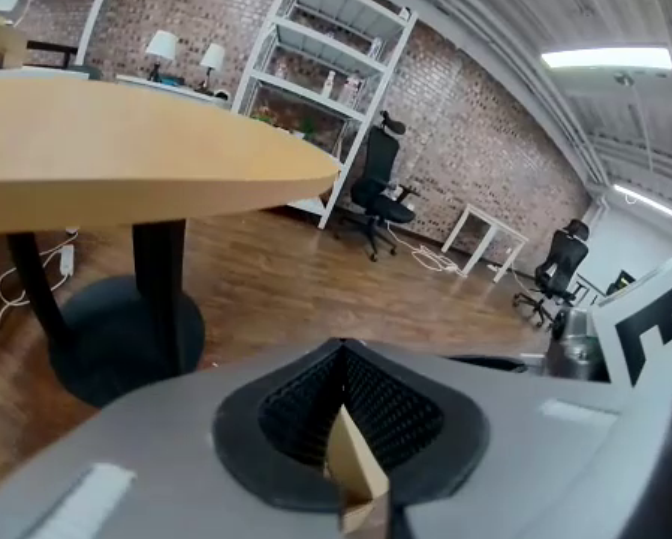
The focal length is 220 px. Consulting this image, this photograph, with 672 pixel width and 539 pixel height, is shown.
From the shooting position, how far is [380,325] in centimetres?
127.0

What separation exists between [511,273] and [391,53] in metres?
4.237

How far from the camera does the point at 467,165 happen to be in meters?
2.401

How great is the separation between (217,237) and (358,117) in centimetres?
132.6

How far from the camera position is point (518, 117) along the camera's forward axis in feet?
6.776

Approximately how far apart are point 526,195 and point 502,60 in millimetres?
2068

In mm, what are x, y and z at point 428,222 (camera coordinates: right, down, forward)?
(1241, -603, 2816)

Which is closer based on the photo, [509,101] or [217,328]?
[217,328]

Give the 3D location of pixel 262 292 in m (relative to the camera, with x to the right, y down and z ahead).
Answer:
(-0.362, 0.121, 1.102)

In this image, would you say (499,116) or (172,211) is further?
(499,116)

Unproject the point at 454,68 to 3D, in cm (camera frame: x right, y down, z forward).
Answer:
(132.8, -215.9, 168.3)

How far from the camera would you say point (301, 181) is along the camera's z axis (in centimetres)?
18.8

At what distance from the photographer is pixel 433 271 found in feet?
7.362

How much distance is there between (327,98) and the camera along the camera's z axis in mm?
1329

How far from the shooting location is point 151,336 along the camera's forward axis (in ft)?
2.195

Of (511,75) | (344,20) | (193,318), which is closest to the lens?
(193,318)

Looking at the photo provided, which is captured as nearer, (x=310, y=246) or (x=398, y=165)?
(x=310, y=246)

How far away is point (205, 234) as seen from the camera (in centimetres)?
125.3

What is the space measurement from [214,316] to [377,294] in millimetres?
1008

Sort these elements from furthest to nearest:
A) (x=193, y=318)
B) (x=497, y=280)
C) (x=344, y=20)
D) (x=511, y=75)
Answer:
(x=497, y=280), (x=511, y=75), (x=344, y=20), (x=193, y=318)

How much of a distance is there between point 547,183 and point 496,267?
1706mm

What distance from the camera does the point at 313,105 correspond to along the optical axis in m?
1.800

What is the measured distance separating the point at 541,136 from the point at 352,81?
10.217ft
